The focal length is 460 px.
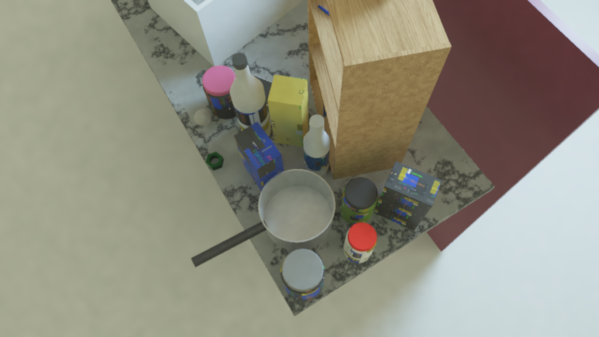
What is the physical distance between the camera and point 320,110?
121.3 centimetres

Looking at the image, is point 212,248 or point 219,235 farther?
point 219,235

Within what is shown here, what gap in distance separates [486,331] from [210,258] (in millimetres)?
1390

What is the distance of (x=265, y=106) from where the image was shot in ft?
3.534

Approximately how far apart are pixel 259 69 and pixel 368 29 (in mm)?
585

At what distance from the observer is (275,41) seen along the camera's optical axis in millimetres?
1316

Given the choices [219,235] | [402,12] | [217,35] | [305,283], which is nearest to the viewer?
[402,12]

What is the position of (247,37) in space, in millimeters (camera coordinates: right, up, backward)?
(-147, 365, -1298)

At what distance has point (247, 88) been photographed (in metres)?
0.992

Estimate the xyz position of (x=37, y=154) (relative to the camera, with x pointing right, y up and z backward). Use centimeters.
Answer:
(-127.1, 6.6, -224.8)

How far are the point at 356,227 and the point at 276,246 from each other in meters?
0.214

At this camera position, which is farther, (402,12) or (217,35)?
(217,35)

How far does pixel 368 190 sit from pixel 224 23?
0.571 m

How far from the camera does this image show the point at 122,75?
241.7 cm

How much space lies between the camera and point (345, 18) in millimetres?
750

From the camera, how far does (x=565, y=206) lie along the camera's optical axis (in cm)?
206.8

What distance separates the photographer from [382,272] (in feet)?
6.489

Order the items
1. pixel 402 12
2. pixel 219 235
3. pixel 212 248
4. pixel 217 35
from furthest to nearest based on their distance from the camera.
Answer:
1. pixel 219 235
2. pixel 217 35
3. pixel 212 248
4. pixel 402 12

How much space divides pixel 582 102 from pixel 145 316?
1743 millimetres

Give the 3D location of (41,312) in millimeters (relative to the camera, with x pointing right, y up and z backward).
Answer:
(-1085, -606, -1954)

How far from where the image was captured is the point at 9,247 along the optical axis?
6.792 feet

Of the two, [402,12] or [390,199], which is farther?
[390,199]

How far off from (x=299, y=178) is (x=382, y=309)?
1053mm
